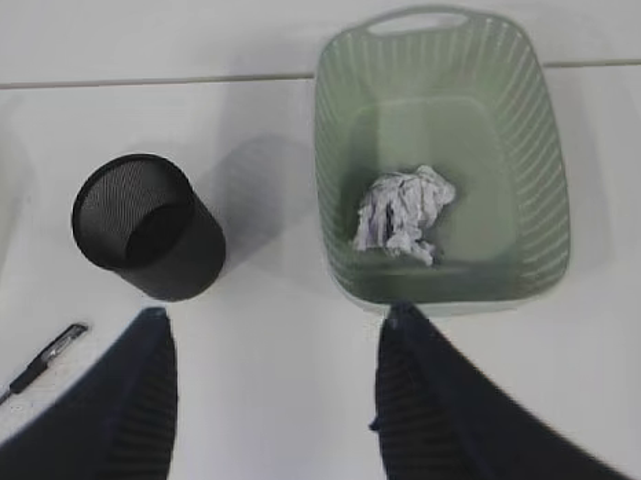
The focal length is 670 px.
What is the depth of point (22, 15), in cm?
64.9
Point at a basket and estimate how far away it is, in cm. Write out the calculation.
Position in the image: (550, 182)
Opposite edges: (315, 161), (560, 149)
Span in the image = sqrt((560 - 315)^2 + (161 - 149)^2) = 245 px
True span ≈ 15.9 cm
Depth = focal length * true span / span in the image = 670 * 15.9 / 245 = 43.5 cm
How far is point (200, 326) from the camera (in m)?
0.510
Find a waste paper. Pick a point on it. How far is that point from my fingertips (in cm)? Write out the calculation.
Where the fingertips would meet: at (271, 324), depth ≈ 12.1 cm
Waste paper: at (402, 212), depth ≈ 47.8 cm
Forward = object depth - fingertip depth = 47.8 - 12.1 = 35.7 cm
Right of the fingertips ≈ 9.0 cm
Down from the fingertips ≈ -0.5 cm
Distance = sqrt(forward^2 + right^2 + down^2) = sqrt(35.7^2 + 9.0^2 + (-0.5)^2) = 36.8 cm
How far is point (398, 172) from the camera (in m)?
0.525
